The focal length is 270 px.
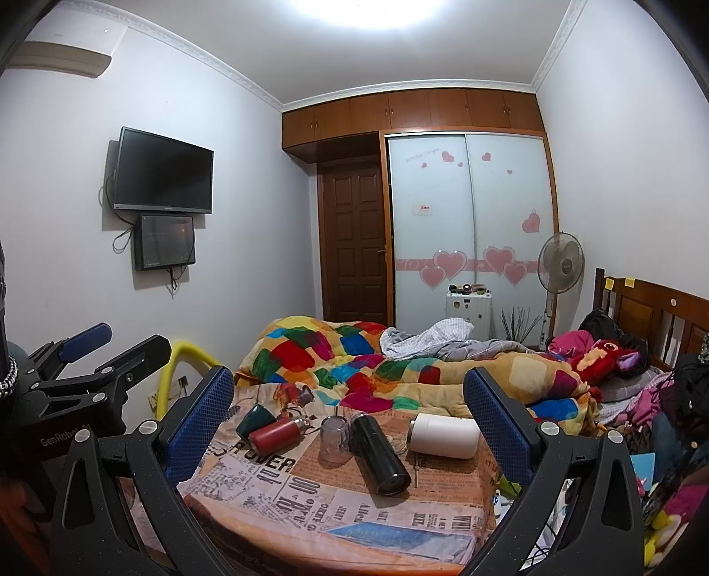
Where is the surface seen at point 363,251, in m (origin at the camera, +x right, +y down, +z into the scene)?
(0.202, -0.475, 3.084)

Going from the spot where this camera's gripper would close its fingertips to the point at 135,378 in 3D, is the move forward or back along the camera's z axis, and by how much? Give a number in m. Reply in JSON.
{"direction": "back", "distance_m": 0.023}

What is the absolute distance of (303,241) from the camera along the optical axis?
3069 millimetres

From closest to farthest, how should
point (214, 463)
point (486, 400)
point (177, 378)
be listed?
point (486, 400)
point (214, 463)
point (177, 378)

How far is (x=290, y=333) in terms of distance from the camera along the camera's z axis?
118.8cm

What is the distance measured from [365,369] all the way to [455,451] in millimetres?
628

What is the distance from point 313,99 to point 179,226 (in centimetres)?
196.5

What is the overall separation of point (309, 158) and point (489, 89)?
6.948 feet

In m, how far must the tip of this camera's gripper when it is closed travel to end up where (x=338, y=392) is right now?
0.897

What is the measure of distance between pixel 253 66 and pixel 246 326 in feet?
7.154

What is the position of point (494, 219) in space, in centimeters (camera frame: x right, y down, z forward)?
(126.7, -62.0, 202.7)

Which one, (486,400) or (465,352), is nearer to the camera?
(486,400)

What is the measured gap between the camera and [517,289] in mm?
2028

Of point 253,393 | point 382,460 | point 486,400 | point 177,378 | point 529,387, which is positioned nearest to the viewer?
point 486,400

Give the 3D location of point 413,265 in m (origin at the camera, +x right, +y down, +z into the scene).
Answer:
(0.590, -0.242, 2.342)

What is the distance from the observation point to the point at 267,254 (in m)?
2.397

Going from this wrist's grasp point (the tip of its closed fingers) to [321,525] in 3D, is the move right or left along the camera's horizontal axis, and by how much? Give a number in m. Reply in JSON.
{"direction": "left", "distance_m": 0.042}

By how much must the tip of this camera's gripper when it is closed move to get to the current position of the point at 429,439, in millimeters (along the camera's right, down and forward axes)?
(159, 243, 324)

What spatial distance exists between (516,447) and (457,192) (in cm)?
240.8

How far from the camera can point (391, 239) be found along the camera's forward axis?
7.697ft

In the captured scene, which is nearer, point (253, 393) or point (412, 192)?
point (253, 393)

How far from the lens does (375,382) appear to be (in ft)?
3.219

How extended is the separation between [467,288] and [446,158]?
1145mm

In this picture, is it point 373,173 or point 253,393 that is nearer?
point 253,393

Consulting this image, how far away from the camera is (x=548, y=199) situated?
180.7cm

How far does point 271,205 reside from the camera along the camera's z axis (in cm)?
241.5

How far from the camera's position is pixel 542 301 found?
1.946m
